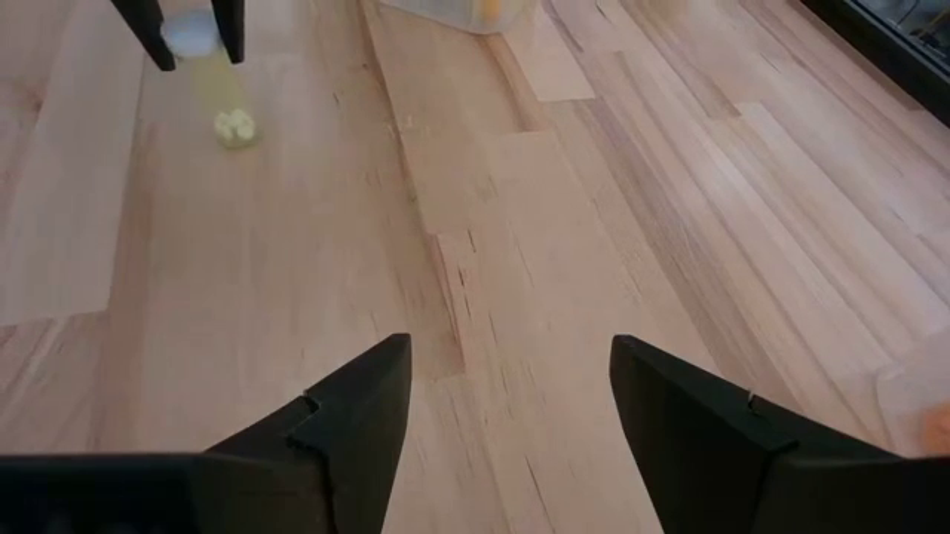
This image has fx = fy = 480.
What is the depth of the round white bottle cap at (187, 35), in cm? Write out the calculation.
Actual span ~ 2.2 cm
Endpoints: (166, 41), (217, 28)
Span in the image = sqrt((217 - 166)**2 + (41 - 28)**2) = 53 px
Depth = focal length * actual span / span in the image = 480 * 2.2 / 53 = 19.9 cm
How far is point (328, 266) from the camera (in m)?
0.224
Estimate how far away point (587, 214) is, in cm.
26.0
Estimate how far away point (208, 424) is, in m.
0.180
